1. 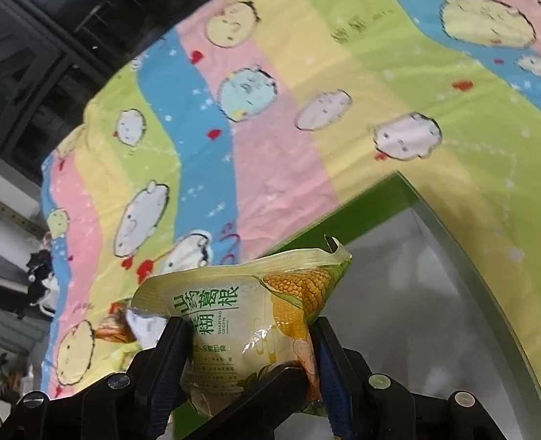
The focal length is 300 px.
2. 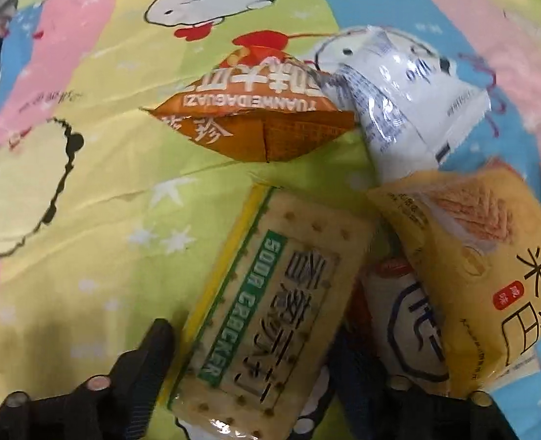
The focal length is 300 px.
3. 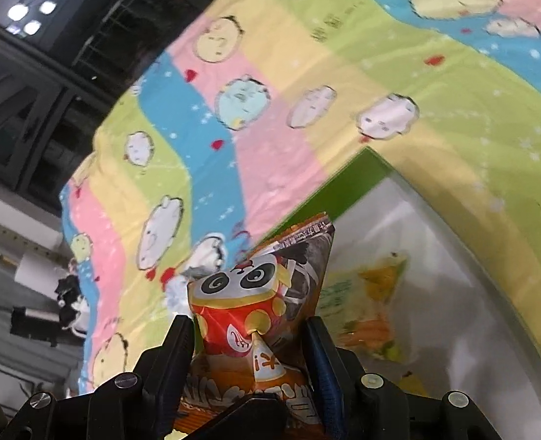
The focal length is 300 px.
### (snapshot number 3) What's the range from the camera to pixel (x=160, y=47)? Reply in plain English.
The image puts pixel (x=160, y=47) at a depth of 42.8 inches.

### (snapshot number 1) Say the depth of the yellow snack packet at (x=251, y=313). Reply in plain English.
The z-distance from the camera to the yellow snack packet at (x=251, y=313) is 3.8 inches.

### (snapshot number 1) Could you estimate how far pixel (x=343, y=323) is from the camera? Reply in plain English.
Pixel (x=343, y=323) has a depth from the camera of 8.2 inches.

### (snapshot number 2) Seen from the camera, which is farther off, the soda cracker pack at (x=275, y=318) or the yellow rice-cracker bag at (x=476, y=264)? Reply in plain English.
Between the soda cracker pack at (x=275, y=318) and the yellow rice-cracker bag at (x=476, y=264), the object deeper in the scene is the soda cracker pack.

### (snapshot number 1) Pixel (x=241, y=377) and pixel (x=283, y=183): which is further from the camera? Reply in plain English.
Seen from the camera, of pixel (x=241, y=377) and pixel (x=283, y=183) the further one is pixel (x=283, y=183).

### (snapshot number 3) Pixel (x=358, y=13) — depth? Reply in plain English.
The camera is separated from pixel (x=358, y=13) by 15.6 inches.

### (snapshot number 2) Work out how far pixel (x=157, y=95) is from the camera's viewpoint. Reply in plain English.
The camera sees pixel (x=157, y=95) at a depth of 7.3 inches.

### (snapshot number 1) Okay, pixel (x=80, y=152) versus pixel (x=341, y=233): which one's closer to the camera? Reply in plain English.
Comparing how far pixel (x=80, y=152) and pixel (x=341, y=233) are from the camera, the nearer is pixel (x=341, y=233).

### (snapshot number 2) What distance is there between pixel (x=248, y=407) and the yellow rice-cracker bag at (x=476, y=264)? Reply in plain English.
Straight-line distance, pixel (x=248, y=407) to the yellow rice-cracker bag at (x=476, y=264): 3.5 inches.

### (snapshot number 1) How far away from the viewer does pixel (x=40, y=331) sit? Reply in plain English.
The camera is separated from pixel (x=40, y=331) by 61.1 inches.

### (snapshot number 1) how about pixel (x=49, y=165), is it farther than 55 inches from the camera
No

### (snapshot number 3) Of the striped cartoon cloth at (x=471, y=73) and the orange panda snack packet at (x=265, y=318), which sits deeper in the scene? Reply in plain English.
In terms of distance to the camera, between the striped cartoon cloth at (x=471, y=73) and the orange panda snack packet at (x=265, y=318) the larger belongs to the striped cartoon cloth.

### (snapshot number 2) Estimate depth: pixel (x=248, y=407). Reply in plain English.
Along the camera's viewing axis, pixel (x=248, y=407) is 3.5 inches out.

